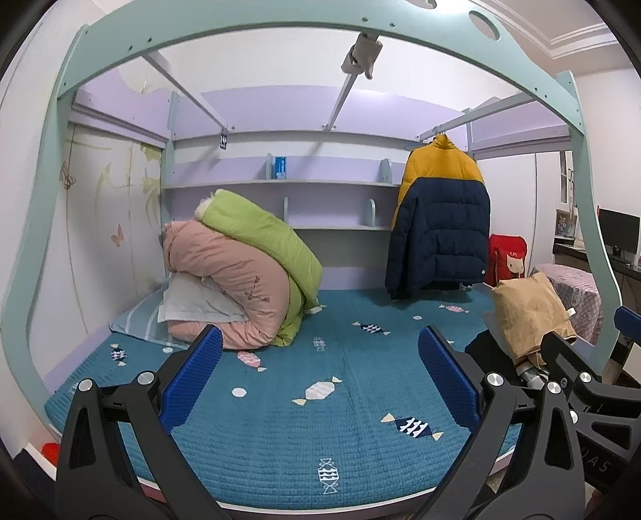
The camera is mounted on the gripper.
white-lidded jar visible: False
